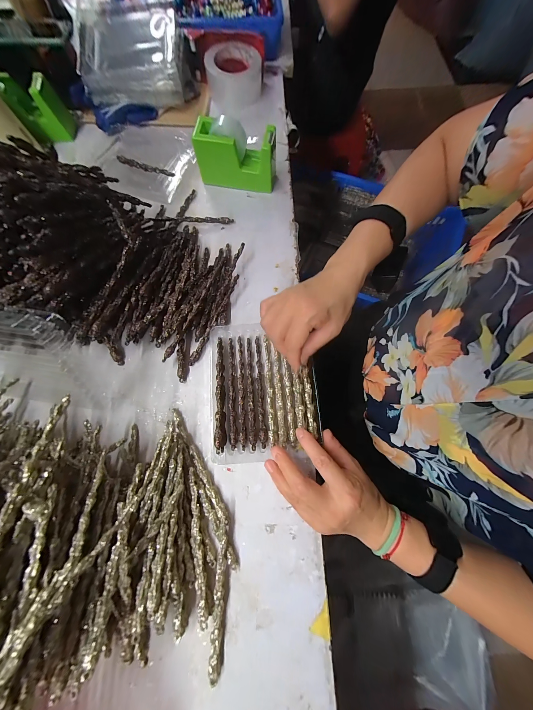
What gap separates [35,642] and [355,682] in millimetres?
720

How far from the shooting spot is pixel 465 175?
9.98 inches

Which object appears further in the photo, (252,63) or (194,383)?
(252,63)

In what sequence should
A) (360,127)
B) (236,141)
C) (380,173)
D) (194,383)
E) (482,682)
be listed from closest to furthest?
(194,383)
(236,141)
(482,682)
(360,127)
(380,173)

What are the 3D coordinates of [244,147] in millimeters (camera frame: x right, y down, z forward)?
(-36, -338, 370)

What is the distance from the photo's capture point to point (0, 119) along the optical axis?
0.37m

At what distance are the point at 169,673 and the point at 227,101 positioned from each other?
2.857ft

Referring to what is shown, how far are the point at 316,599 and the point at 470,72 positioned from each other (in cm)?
295.6

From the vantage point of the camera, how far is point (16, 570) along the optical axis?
17.7cm

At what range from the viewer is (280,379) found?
1.049 ft

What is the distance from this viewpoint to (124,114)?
17.32 inches

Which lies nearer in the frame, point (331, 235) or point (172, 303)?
point (172, 303)

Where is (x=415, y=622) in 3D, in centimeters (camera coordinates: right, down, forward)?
(35.7, 64.3, 54.8)

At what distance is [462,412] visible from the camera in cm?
18.3

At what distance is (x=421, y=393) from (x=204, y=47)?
2.425 feet

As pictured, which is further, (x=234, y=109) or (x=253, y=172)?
(x=234, y=109)

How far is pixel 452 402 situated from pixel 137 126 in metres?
0.68

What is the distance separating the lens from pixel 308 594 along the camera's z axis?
25.7 cm

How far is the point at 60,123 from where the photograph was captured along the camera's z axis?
42.8 centimetres

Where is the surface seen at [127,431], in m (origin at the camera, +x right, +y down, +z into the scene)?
(-0.187, 0.103, 0.307)

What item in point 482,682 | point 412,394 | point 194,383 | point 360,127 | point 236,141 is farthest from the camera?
point 360,127

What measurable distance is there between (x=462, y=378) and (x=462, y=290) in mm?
74

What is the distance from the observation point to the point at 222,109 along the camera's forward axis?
47.7 cm
